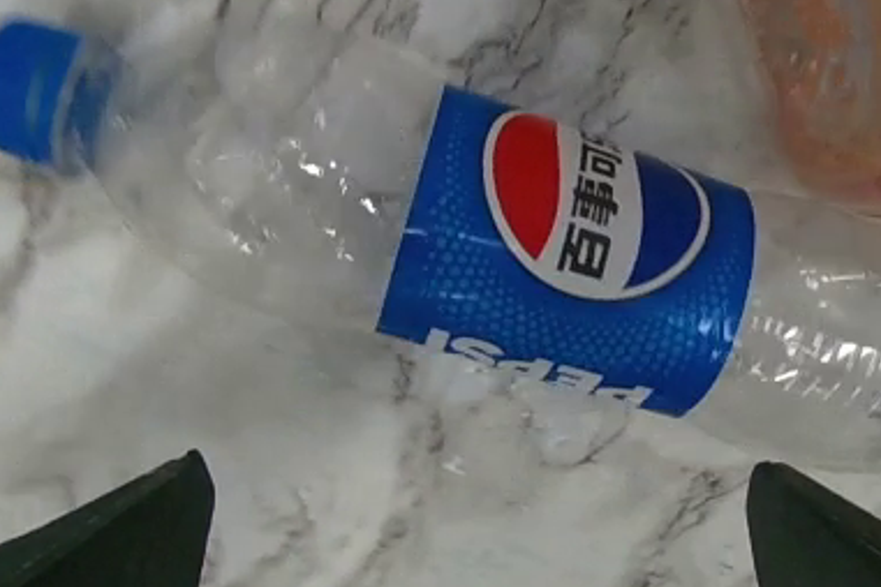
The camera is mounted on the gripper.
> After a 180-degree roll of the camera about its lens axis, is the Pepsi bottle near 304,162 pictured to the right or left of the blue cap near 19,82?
Left
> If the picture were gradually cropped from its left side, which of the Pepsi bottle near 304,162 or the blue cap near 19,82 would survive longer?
The Pepsi bottle
